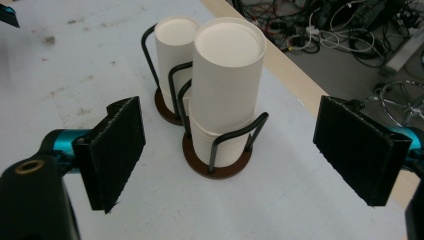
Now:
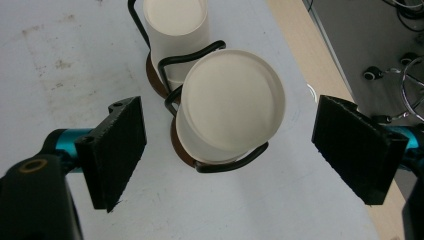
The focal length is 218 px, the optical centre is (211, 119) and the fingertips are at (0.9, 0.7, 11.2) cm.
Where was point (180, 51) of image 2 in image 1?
[183, 60]
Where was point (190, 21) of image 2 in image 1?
[188, 36]
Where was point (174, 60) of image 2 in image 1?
[179, 67]
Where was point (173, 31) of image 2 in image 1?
[177, 43]
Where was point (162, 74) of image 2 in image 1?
[170, 83]
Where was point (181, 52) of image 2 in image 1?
[184, 61]
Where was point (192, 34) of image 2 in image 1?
[191, 44]
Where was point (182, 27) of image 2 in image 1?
[183, 40]
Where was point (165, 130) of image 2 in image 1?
[177, 150]
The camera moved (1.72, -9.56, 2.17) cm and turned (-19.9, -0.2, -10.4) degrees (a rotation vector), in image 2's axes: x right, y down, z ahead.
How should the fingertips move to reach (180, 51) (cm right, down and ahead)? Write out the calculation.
Same point in image 1: (183, 60)
Lens distortion: small
Corrected for the turn = (183, 60) rotated by (19.9, 0.2, 10.4) degrees = (200, -39)
Disparity in y = -39 - 51 = -90 px
Pixels from centre = -39 - 119 = -158 px
Depth = (focal length * move down - pixels from centre * move ahead) / disparity = (218 * (-9.56) - (-158) * 2.17) / (-90) = (-2084.08 - (-342.86)) / (-90) = -1741.22 / (-90) = 19.3 cm
Right of the camera = (x - centre x) * depth / focal length = (180 - 211) * 19.3 / 218 = -2.7 cm
Down from the camera = (y - centre y) * depth / focal length = (51 - 119) * 19.3 / 218 = -6.0 cm
Offset = (right, down, depth) - fingertips = (-2.7, -6.0, 19.3) - (0.9, 0.7, 11.2) = (-3.6, -6.7, 8.1) cm
If I closed now, would that point be between the fingertips? no
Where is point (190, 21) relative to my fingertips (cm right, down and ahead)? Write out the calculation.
Same point in image 1: (188, 36)
Lens distortion: small
Corrected for the turn = (188, 36) rotated by (19.9, 0.2, 10.4) degrees = (210, -72)
Disparity in y = -72 - 21 = -93 px
Pixels from centre = -72 - 119 = -191 px
Depth = (focal length * move down - pixels from centre * move ahead) / disparity = (218 * (-9.56) - (-191) * 2.17) / (-93) = (-2084.08 - (-414.47)) / (-93) = -1669.61 / (-93) = 18.0 cm
Right of the camera = (x - centre x) * depth / focal length = (190 - 211) * 18.0 / 218 = -1.7 cm
Down from the camera = (y - centre y) * depth / focal length = (21 - 119) * 18.0 / 218 = -8.1 cm
Offset = (right, down, depth) - fingertips = (-1.7, -8.1, 18.0) - (0.9, 0.7, 11.2) = (-2.6, -8.8, 6.8) cm
If I closed now, would that point be between the fingertips? no
